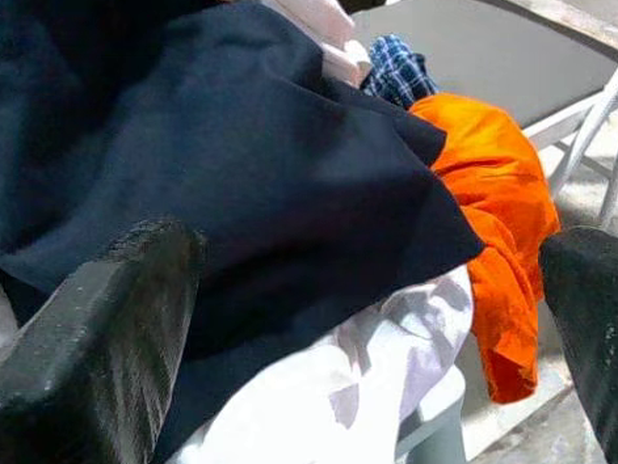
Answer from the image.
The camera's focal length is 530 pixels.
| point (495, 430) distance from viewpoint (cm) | 79 |
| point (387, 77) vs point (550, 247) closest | point (550, 247) |
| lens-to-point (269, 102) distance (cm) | 21 |
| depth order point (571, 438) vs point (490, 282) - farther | point (571, 438) |
